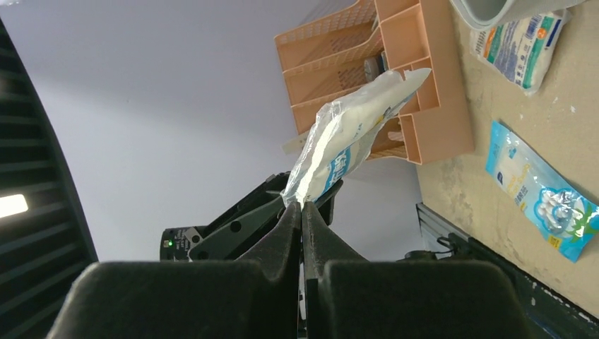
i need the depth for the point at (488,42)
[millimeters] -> 381 millimeters
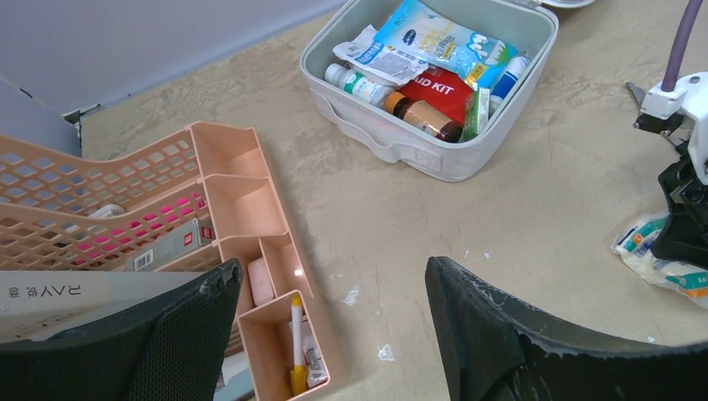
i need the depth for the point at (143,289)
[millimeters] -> 243 millimeters
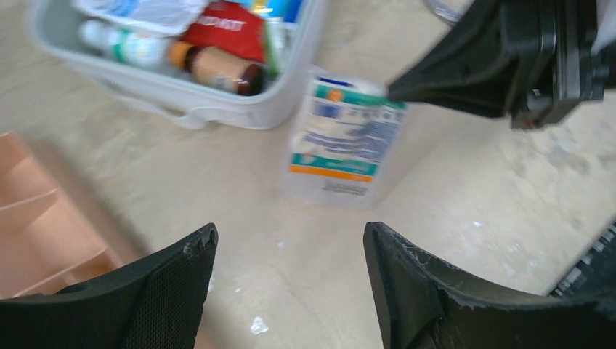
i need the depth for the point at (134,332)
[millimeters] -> 79 millimeters
